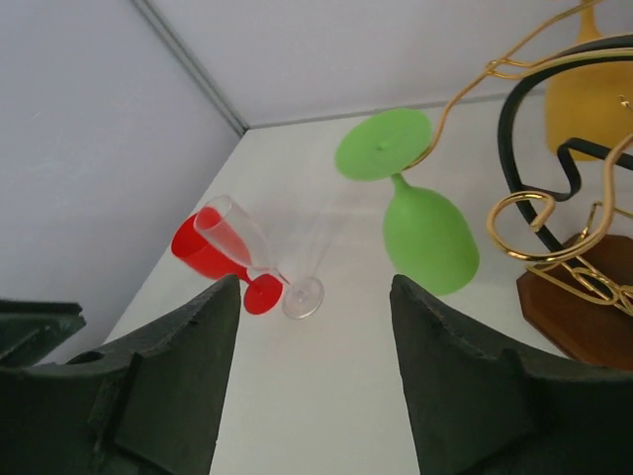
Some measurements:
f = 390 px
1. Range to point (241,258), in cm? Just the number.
47.7
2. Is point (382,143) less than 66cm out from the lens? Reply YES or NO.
YES
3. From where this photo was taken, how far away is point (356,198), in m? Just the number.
0.655
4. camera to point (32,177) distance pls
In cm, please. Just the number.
69.4
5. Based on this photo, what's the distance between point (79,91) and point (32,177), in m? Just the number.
0.189
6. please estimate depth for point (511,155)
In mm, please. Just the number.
354
